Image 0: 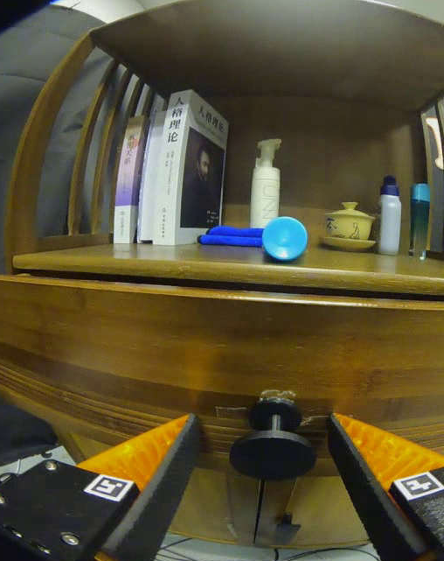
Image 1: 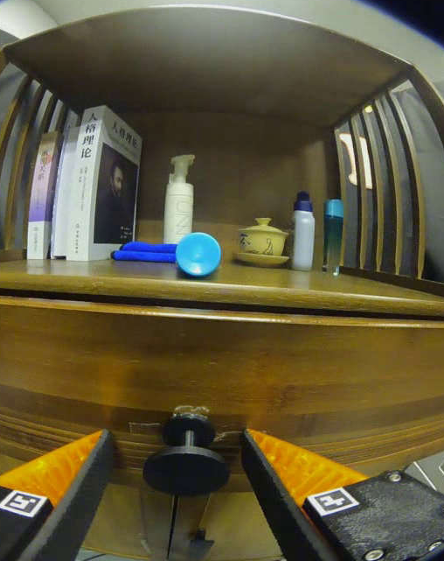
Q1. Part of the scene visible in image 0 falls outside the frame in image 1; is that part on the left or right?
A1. Left.

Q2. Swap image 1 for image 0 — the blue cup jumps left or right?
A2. Right.

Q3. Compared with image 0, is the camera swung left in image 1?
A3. No.

